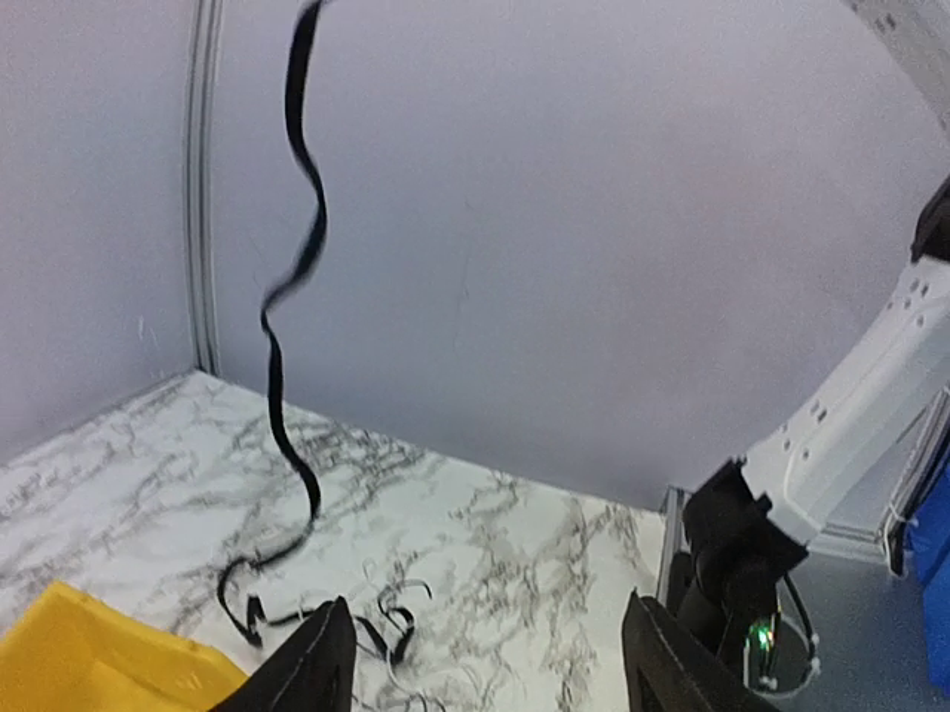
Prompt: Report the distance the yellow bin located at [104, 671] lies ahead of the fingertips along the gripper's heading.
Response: Approx. 0.063 m.

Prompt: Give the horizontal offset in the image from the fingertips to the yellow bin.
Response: Left by 0.270 m.

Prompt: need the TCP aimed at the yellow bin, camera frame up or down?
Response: Down.

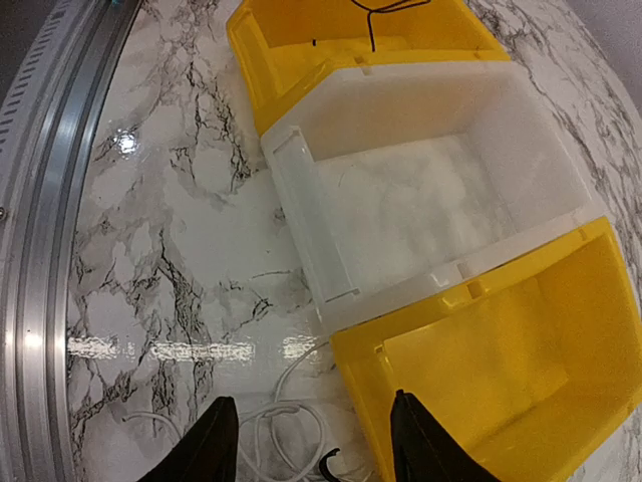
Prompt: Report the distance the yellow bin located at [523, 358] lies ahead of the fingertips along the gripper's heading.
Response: Approx. 0.084 m.

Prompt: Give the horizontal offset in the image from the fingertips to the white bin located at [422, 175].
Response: Right by 0.080 m.

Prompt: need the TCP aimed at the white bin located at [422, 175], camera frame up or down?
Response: Up.

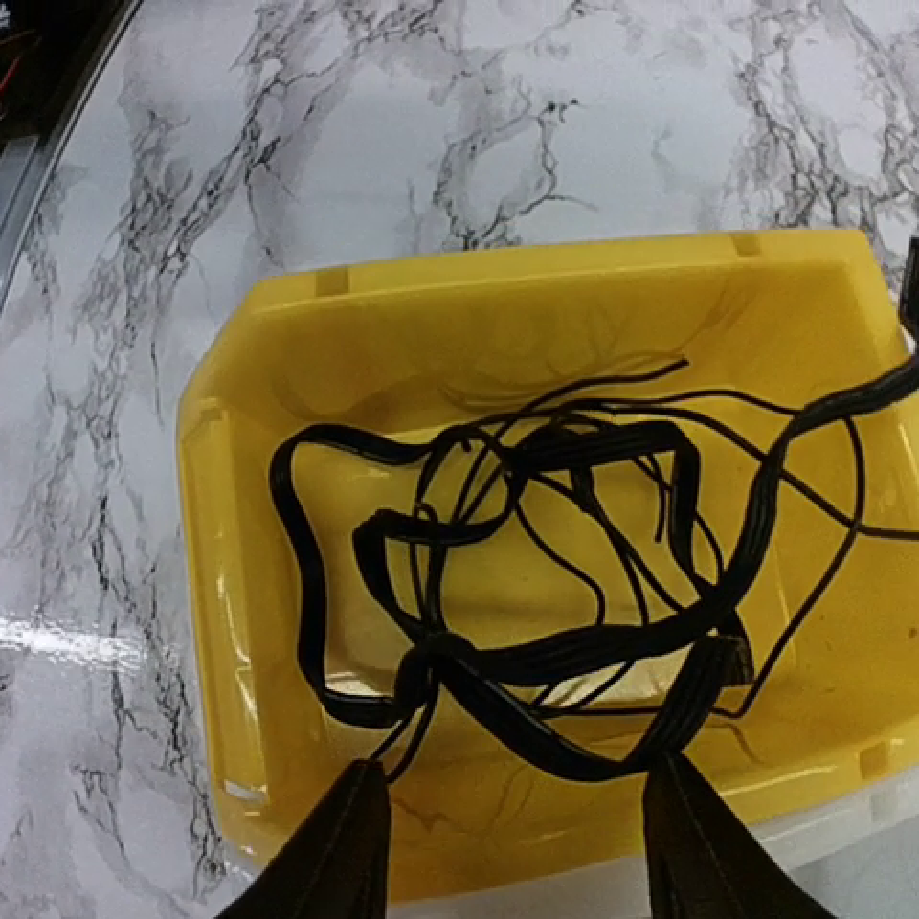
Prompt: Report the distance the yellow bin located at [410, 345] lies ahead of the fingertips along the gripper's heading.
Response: Approx. 0.078 m.

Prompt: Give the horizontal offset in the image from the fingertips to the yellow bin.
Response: Left by 0.023 m.

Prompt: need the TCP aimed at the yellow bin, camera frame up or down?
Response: Up.

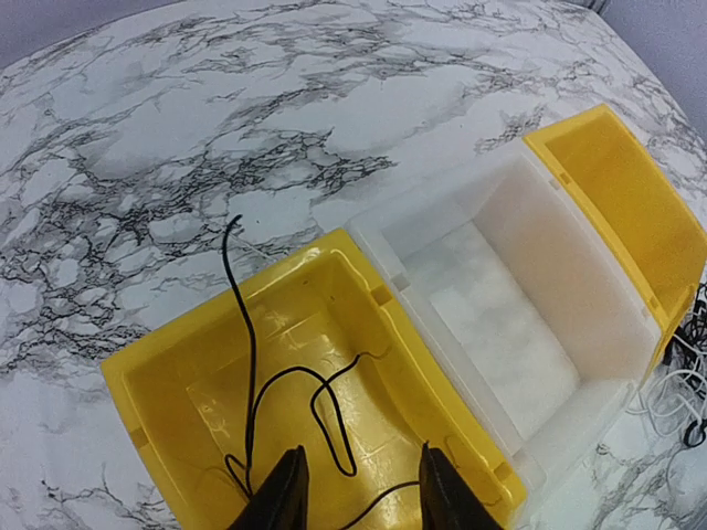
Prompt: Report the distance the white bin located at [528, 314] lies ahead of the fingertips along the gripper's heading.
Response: Approx. 0.142 m.

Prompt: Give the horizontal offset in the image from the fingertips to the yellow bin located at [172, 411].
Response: Left by 0.089 m.

